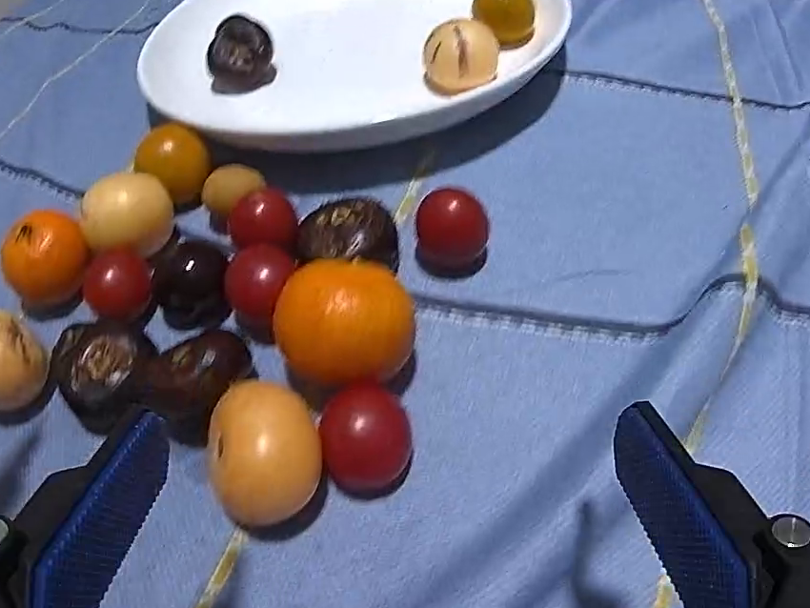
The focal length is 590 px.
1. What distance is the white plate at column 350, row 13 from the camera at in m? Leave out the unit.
0.375
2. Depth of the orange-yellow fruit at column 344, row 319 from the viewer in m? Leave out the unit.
0.173
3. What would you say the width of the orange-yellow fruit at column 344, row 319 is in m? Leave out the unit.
0.044
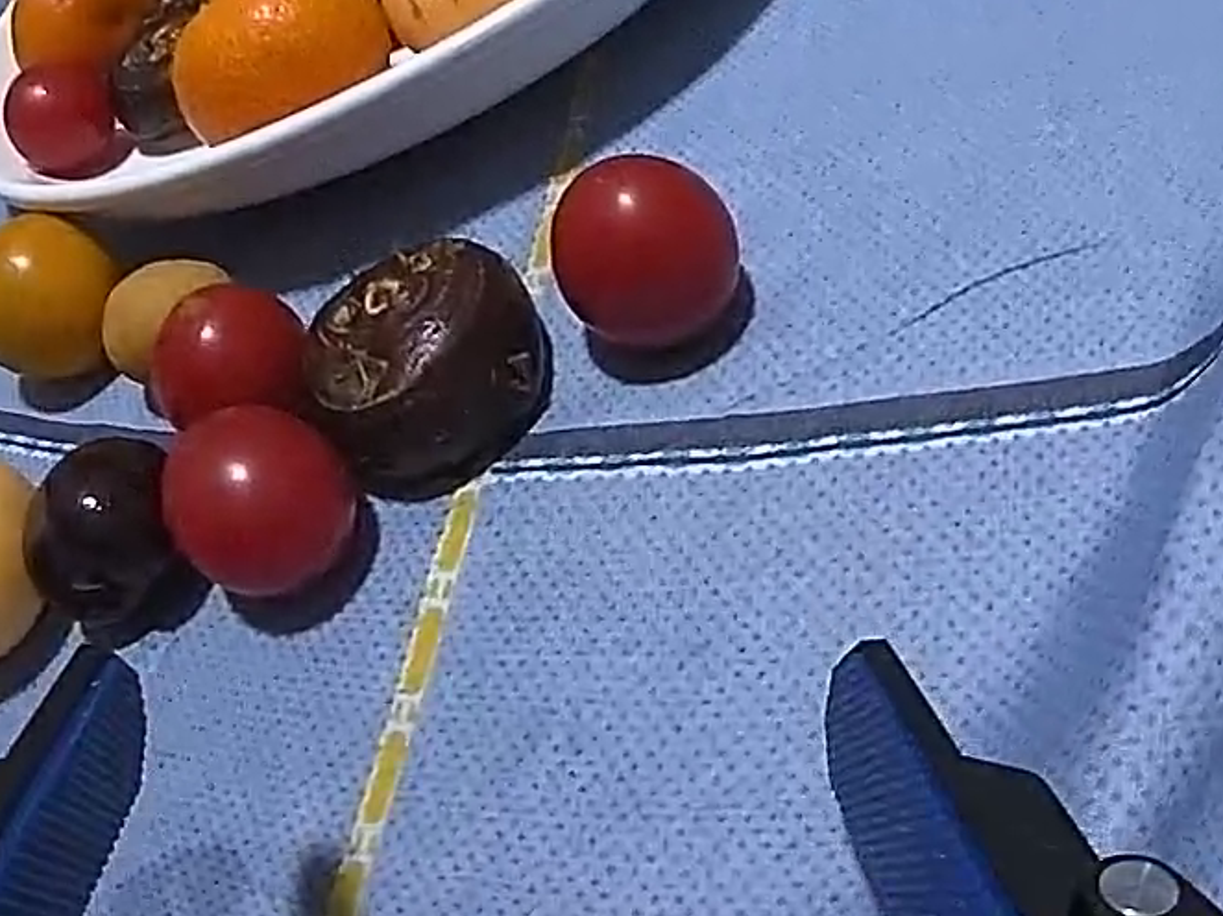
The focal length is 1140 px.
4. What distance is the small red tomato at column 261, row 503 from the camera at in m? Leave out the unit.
0.167
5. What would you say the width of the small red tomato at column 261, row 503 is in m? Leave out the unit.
0.031
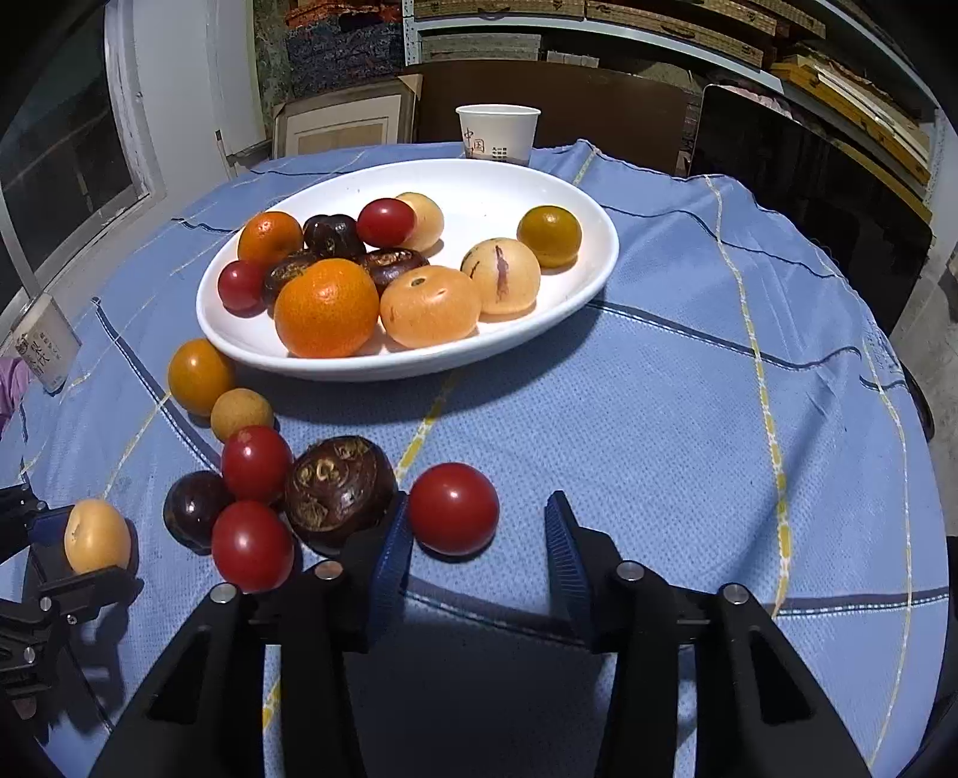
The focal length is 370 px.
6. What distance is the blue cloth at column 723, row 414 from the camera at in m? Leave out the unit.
0.150
